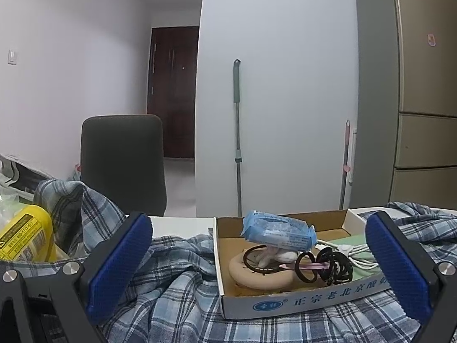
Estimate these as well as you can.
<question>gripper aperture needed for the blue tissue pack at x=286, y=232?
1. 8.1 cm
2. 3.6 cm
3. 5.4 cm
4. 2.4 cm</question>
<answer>2</answer>
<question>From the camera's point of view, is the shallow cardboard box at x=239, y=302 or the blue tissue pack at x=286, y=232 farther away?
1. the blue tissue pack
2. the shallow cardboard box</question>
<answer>1</answer>
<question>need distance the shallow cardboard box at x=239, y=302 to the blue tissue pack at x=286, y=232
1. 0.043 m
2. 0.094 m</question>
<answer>2</answer>
